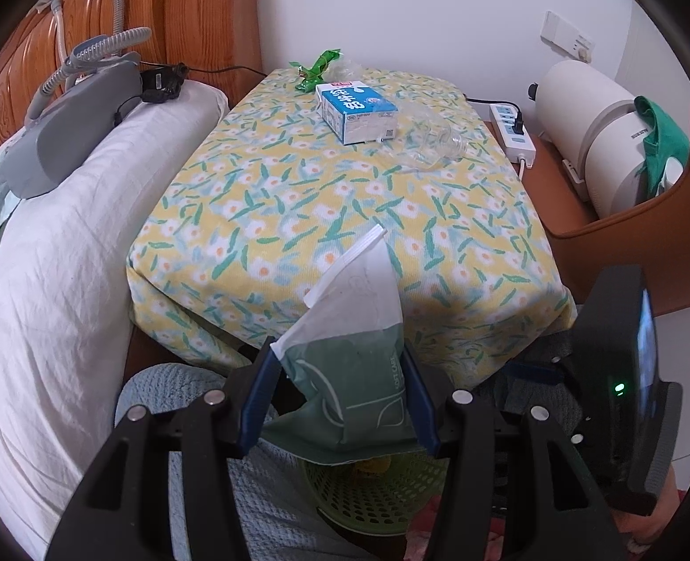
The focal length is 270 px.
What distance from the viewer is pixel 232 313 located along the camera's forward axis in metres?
0.23

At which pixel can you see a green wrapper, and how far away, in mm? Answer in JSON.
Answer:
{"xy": [318, 72], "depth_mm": 336}

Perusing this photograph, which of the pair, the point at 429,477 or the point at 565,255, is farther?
the point at 429,477

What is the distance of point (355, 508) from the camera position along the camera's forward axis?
0.30 m

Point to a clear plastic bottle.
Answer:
(435, 145)

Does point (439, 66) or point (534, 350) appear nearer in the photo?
point (534, 350)

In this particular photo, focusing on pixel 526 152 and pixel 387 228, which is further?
pixel 526 152

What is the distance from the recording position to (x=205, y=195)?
0.22 metres

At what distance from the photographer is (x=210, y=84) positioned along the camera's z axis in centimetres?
34.5

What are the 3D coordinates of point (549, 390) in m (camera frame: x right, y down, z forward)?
(0.218, 0.116, 0.212)

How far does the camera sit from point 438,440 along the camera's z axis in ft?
0.20

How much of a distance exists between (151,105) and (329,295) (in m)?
0.40

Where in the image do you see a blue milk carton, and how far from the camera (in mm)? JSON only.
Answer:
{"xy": [357, 112], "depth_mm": 241}

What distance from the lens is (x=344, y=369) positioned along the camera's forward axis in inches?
4.06

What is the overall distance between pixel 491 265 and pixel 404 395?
142 mm

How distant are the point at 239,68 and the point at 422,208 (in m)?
0.42

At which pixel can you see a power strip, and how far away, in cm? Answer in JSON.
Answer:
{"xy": [516, 149], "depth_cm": 35.2}

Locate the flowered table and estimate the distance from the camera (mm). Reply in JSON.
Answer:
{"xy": [324, 201], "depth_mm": 221}

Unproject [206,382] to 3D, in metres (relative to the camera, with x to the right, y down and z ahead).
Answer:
(-0.119, 0.089, 0.202)

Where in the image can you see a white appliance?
[594,130]

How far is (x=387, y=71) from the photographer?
17.43 inches

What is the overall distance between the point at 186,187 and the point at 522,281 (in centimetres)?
31.7

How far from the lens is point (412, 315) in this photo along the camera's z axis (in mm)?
204
